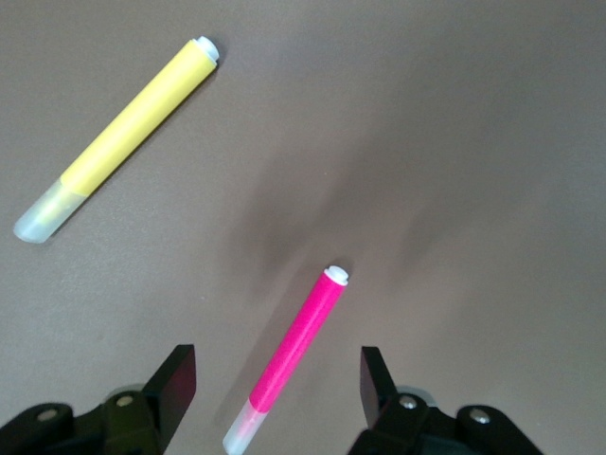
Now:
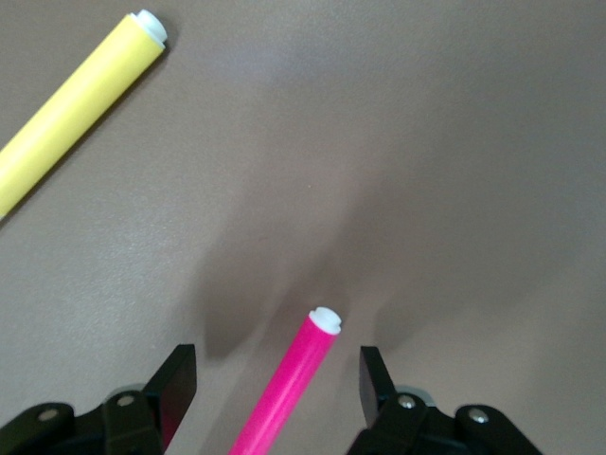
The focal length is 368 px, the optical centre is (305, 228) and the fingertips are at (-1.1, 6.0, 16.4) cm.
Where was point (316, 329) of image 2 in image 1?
[329, 282]
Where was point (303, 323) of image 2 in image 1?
[318, 279]
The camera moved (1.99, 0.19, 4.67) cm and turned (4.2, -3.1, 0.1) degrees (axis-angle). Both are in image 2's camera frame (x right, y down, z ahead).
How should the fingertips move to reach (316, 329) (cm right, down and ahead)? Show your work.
In image 1: (329, 282)
Lens distortion: small
Without the rotation = (329, 282) rotated by (-4.2, 3.1, -0.1) degrees = (350, 310)
Shift in x = 350 − 316 = 34 px
Pixels from centre = 350 − 305 = 45 px
Depth = (focal length × move right − pixels from centre × move ahead) ÷ shift = (368 × 1.99 − 45 × 4.67) ÷ 34 = (732.32 − 210.15) ÷ 34 = 522.17 ÷ 34 = 15.4 cm
Right of the camera = (x − centre x) × depth ÷ focal length = (316 − 305) × 15.4 ÷ 368 = 0.5 cm
Down from the camera = (y − centre y) × depth ÷ focal length = (329 − 228) × 15.4 ÷ 368 = 4.2 cm
From the fingertips = (right, down, depth) − fingertips = (0.5, 4.2, 15.4) − (-1.1, 6.0, 16.4) = (1.6, -1.8, -1.0) cm
Is that point where the fingertips would close? no
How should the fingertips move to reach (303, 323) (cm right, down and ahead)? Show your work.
In image 1: (318, 279)
Lens distortion: small
Without the rotation = (318, 279) rotated by (-4.2, 3.1, -0.1) degrees = (338, 307)
Shift in x = 338 − 303 = 35 px
Pixels from centre = 338 − 305 = 33 px
Depth = (focal length × move right − pixels from centre × move ahead) ÷ shift = (368 × 1.99 − 33 × 4.67) ÷ 35 = (732.32 − 154.11) ÷ 35 = 578.21 ÷ 35 = 16.5 cm
Right of the camera = (x − centre x) × depth ÷ focal length = (303 − 305) × 16.5 ÷ 368 = -0.1 cm
Down from the camera = (y − centre y) × depth ÷ focal length = (323 − 228) × 16.5 ÷ 368 = 4.3 cm
From the fingertips = (right, down, depth) − fingertips = (-0.1, 4.3, 16.5) − (-1.1, 6.0, 16.4) = (1.0, -1.7, 0.1) cm
Is that point where the fingertips would close? maybe
